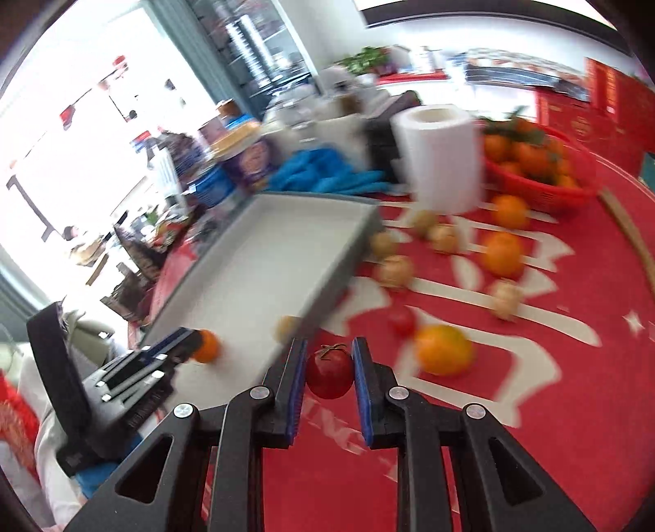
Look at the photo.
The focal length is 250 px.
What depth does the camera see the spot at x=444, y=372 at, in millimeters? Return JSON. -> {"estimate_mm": 129}
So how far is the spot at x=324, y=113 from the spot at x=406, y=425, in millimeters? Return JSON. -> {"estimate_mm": 309}
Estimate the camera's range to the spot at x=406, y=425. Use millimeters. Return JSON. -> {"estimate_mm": 62}
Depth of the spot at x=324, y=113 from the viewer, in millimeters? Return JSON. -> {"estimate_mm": 254}
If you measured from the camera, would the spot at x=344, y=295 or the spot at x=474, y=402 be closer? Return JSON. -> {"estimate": "spot at x=474, y=402"}
